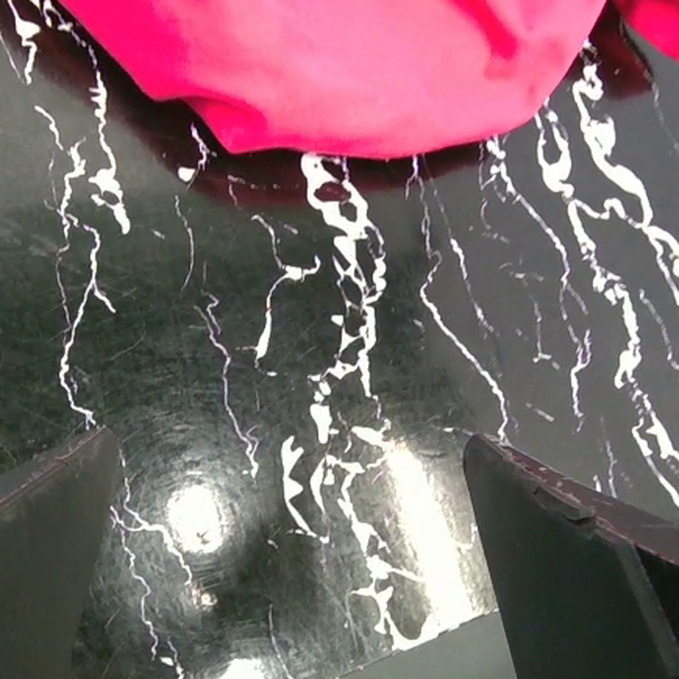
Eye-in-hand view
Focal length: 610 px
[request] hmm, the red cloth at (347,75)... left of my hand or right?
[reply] right
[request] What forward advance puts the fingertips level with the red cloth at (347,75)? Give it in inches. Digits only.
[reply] 6.5
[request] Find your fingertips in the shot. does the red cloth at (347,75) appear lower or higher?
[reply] higher
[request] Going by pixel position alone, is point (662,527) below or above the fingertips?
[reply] below
